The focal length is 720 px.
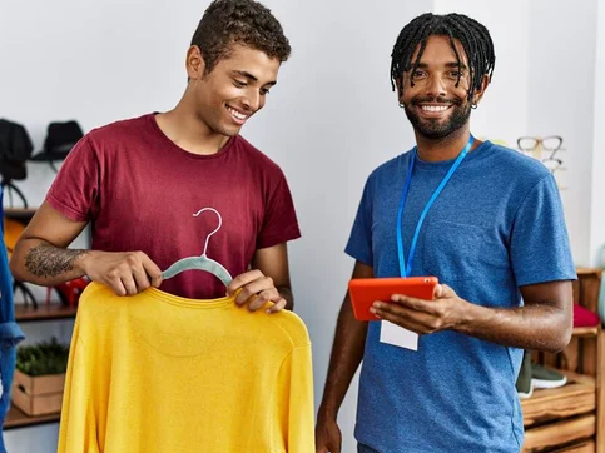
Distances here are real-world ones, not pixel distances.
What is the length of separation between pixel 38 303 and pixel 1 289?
46.3 inches

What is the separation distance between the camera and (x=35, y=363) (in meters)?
3.17

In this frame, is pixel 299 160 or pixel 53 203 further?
pixel 299 160

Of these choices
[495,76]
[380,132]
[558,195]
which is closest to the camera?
[558,195]

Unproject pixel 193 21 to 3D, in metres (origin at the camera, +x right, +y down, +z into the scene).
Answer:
(-0.57, -1.07, 3.72)

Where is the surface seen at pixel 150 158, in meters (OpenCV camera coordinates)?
(-0.34, -0.15, 1.61)

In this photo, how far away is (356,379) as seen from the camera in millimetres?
2422

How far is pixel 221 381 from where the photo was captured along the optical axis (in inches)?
57.8

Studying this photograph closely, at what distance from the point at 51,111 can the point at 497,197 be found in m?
2.62

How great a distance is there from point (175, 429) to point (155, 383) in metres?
0.10

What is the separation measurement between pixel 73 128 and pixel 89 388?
7.27 ft

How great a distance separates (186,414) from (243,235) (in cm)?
44

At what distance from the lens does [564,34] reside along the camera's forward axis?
2.82m

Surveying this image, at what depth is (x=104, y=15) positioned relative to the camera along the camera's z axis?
3573 mm

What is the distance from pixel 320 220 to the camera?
8.38 feet

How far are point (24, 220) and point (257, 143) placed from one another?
1.25 metres

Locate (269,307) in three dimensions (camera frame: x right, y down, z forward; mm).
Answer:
(-65, 161, 1423)

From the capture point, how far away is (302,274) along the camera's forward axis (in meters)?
2.63

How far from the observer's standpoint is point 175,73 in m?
3.74

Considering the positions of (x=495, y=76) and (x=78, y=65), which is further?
(x=78, y=65)

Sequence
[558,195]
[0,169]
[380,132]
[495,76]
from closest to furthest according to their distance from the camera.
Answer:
[558,195], [380,132], [495,76], [0,169]

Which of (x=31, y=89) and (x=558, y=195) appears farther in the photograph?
(x=31, y=89)

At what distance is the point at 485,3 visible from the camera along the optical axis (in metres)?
2.56
